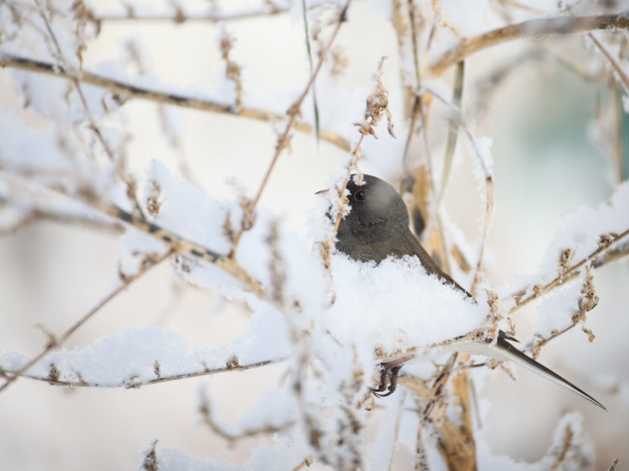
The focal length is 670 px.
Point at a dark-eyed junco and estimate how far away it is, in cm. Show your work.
Pixel: (395, 239)
Edge pixels: (347, 186), (605, 408)
Span in pixels = sqrt((605 - 347)**2 + (408 - 186)**2) = 340 px
Actual span ~ 13.0 cm
Depth = focal length * actual span / span in pixels = 670 * 13.0 / 340 = 25.6 cm
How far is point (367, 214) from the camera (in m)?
0.264
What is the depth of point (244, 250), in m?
0.161
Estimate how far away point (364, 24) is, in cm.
27.0
